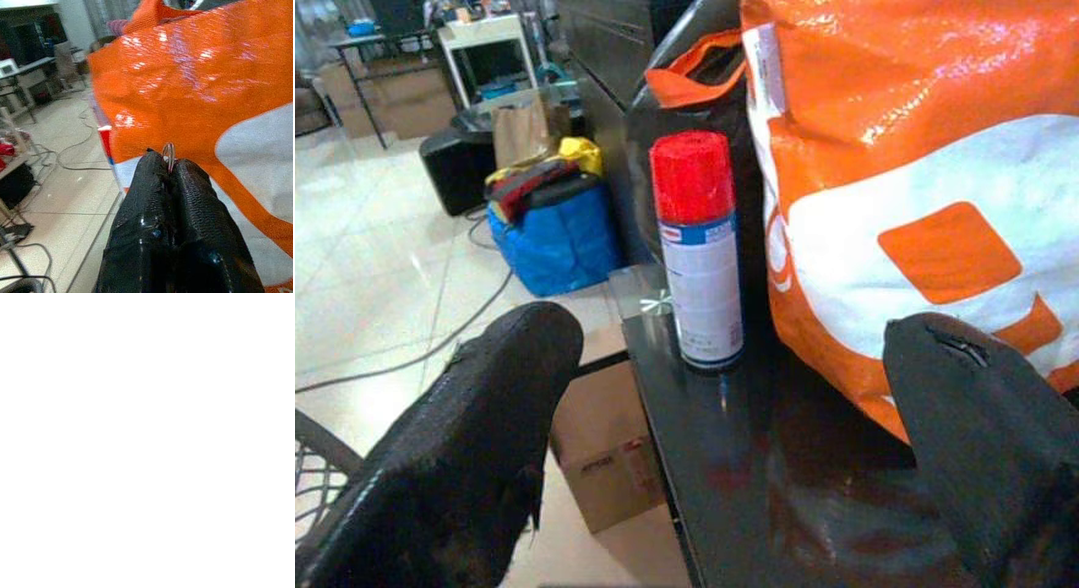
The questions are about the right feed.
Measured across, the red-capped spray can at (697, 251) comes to 5.7 cm.
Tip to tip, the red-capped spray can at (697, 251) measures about 19.7 cm.
